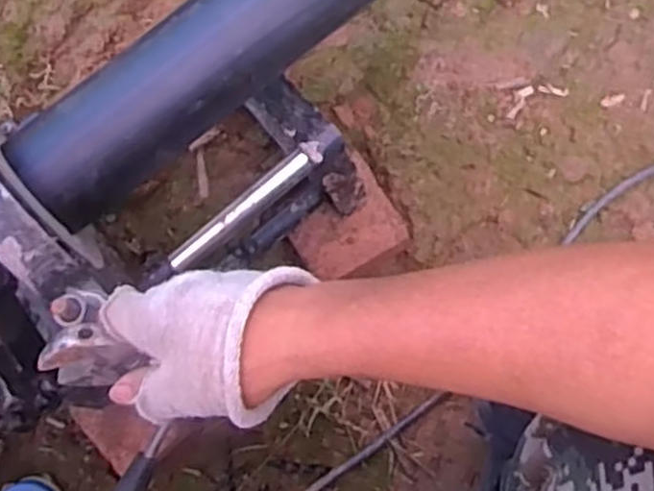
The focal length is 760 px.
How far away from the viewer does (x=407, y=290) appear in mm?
374

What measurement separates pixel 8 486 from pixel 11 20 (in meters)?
0.506

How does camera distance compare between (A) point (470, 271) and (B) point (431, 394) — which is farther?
(B) point (431, 394)

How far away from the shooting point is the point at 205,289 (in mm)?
429

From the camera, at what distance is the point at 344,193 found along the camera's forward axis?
759mm

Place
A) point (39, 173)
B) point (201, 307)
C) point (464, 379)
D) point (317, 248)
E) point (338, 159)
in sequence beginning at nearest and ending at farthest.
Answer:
point (464, 379) < point (201, 307) < point (39, 173) < point (338, 159) < point (317, 248)

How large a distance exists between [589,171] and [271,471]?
485 mm

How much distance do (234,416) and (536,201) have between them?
55.6cm

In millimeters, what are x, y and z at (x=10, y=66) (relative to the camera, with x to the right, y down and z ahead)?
(-356, -201, 856)

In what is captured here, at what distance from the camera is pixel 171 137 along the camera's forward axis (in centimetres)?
59.7

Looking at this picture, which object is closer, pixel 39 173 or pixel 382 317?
pixel 382 317

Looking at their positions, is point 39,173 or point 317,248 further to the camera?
point 317,248

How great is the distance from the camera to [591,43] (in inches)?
34.64

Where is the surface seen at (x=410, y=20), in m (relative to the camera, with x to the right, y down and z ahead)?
(0.096, -0.257, 0.875)

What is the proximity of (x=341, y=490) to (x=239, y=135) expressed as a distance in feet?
1.335

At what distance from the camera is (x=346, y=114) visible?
867 millimetres

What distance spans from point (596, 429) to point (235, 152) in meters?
0.596

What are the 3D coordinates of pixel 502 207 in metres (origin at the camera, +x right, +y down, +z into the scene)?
(0.198, -0.043, 0.864)

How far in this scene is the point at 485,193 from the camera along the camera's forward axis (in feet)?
2.841

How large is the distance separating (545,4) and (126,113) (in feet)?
1.769

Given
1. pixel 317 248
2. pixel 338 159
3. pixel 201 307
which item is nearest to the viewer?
pixel 201 307

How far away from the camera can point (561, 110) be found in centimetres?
87.8

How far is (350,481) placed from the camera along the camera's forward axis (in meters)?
0.841
